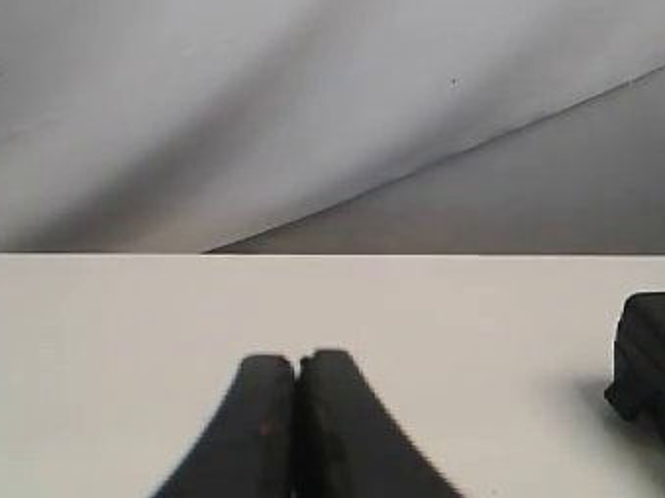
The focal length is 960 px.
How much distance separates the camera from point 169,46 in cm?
89.8

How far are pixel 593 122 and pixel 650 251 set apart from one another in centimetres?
16.5

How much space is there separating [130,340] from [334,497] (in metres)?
0.526

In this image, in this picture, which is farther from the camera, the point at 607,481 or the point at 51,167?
the point at 51,167

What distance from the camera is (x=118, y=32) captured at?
88.9 centimetres

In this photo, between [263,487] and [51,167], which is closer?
[263,487]

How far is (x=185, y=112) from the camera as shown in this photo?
0.924m

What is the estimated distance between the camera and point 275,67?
91.4 cm

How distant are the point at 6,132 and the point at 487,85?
1.538 feet

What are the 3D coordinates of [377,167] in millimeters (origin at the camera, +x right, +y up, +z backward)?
(45, 82, -966)

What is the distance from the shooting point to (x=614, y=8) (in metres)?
0.922

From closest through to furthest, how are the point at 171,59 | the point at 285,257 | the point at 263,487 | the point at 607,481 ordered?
the point at 263,487 < the point at 607,481 < the point at 285,257 < the point at 171,59

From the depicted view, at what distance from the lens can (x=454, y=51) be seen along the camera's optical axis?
0.924 metres

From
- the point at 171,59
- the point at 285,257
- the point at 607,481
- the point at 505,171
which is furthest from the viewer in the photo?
the point at 505,171

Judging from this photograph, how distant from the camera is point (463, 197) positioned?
99.1 cm

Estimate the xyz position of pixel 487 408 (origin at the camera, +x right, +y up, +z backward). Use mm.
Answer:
(84, -87, -538)

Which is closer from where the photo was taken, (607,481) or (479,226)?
(607,481)

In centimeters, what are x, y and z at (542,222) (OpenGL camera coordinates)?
(21.7, 2.8, -101.3)

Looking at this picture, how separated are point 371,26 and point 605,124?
0.256 metres

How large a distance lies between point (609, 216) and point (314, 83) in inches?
13.39

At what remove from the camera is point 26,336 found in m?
0.596

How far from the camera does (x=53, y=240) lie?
96.7cm
